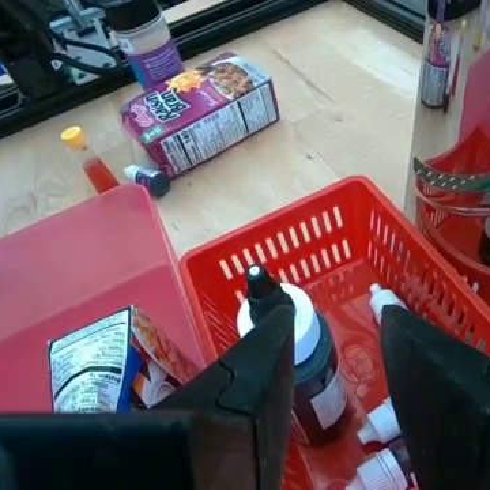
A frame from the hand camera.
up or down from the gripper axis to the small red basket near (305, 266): down
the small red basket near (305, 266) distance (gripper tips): 159 mm
